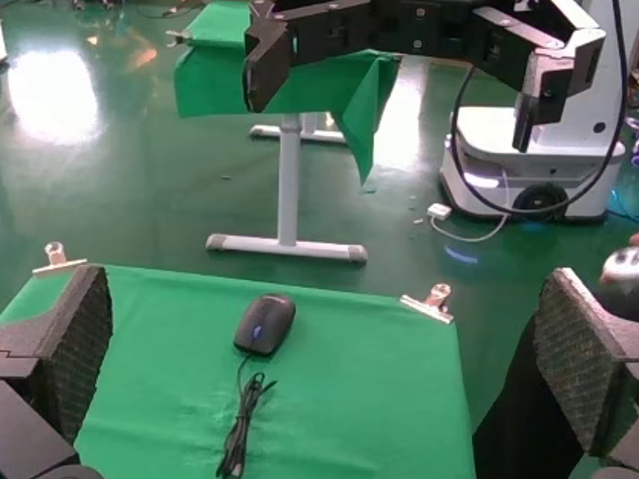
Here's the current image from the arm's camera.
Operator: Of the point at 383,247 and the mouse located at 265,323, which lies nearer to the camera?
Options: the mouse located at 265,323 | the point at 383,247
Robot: the mouse located at 265,323
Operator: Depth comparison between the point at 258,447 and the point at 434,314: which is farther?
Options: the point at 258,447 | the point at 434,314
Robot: the point at 434,314
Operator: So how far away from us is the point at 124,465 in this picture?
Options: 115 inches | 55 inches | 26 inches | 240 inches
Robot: 26 inches
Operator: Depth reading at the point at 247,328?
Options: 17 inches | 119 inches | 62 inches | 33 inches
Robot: 33 inches
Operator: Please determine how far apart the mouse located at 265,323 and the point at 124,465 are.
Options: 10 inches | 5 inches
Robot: 10 inches
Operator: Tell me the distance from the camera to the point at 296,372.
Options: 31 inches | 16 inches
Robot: 31 inches
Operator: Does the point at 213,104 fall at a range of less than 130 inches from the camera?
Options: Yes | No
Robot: Yes
